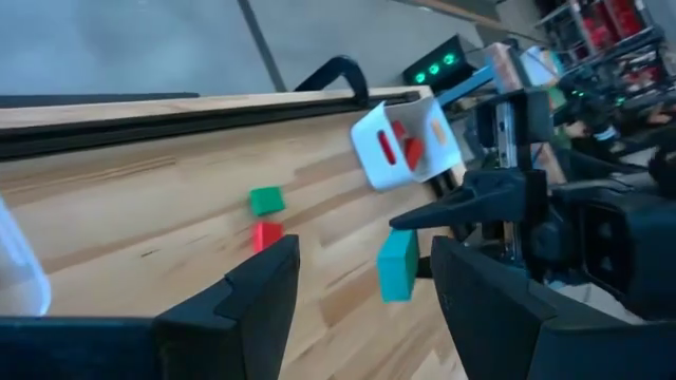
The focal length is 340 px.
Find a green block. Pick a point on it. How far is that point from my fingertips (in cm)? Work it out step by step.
Where the fingertips would meet: pixel (372, 253), depth ≈ 11.0 cm
Green block: pixel (266, 195), depth ≈ 40.3 cm
Forward = object depth − fingertip depth = 40.3 − 11.0 = 29.3 cm
Right of the fingertips ≈ -9.7 cm
Down from the fingertips ≈ -1.6 cm
Total distance = √(forward² + right² + down²) = √(29.3² + (-9.7)² + (-1.6)²) = 30.9 cm
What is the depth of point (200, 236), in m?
0.356
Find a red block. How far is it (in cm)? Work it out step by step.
Location: (414, 148)
Edge pixels: (414, 138), (414, 169)
Apparent span = 169 − 138 = 31 px
Real span ≈ 6.1 cm
Depth = focal length × real span ÷ apparent span = 340 × 6.1 ÷ 31 = 66.9 cm
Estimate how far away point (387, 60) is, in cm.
248.1
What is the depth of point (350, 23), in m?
2.324
